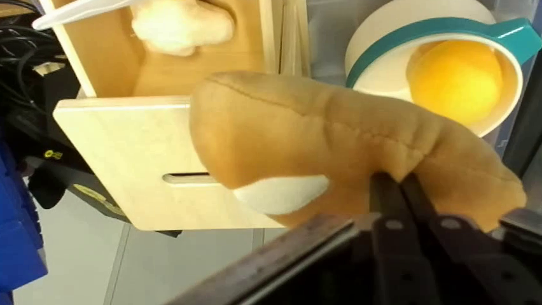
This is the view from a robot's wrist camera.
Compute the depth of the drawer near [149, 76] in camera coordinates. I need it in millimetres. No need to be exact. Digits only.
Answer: 350
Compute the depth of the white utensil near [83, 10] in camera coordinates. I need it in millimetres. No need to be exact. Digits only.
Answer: 248
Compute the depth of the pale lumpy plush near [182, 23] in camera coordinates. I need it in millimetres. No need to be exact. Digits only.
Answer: 304
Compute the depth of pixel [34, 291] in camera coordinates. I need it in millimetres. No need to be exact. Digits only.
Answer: 1166
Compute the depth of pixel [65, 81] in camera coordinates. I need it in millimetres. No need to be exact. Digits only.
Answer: 558
